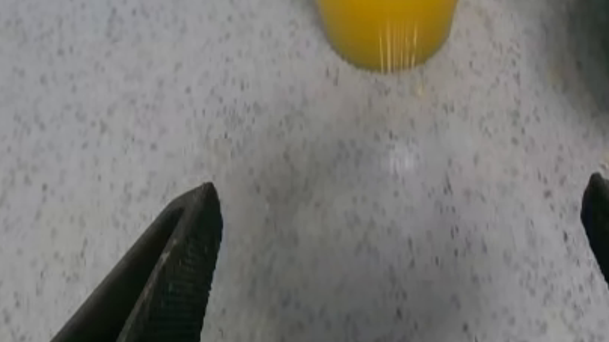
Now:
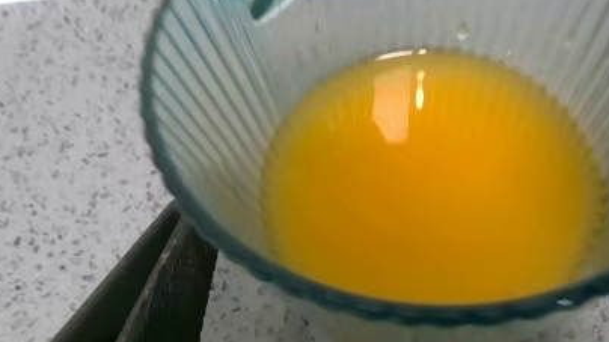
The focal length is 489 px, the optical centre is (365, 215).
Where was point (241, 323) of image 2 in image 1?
[281, 49]
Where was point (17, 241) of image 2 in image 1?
[134, 9]
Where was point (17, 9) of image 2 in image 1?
out of view
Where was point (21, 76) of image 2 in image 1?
out of view
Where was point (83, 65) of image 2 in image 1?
out of view
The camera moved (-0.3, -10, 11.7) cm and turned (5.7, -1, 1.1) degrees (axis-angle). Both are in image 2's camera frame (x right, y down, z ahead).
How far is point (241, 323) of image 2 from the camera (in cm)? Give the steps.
In image 1: (281, 49)
Lens distortion: small
Without the rotation = (281, 49) rotated by (-5.7, 1, -1.1) degrees = (289, 104)
Parallax in y = 104 - 323 = -219 px
Pixels from centre = 104 - 215 = -111 px
Depth = (focal length * move down - pixels from centre * move ahead) / parallax = (489 * (-10) - (-111) * 11.7) / (-219) = (-4890 - (-1298.7)) / (-219) = -3591.3 / (-219) = 16.4 cm
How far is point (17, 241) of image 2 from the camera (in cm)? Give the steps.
In image 1: (134, 9)
Lens distortion: small
Without the rotation = (134, 9) rotated by (-5.7, 1, -1.1) degrees = (149, 70)
Parallax in y = 70 - 241 = -171 px
Pixels from centre = 70 - 215 = -145 px
Depth = (focal length * move down - pixels from centre * move ahead) / parallax = (489 * (-10) - (-145) * 11.7) / (-171) = (-4890 - (-1696.5)) / (-171) = -3193.5 / (-171) = 18.7 cm
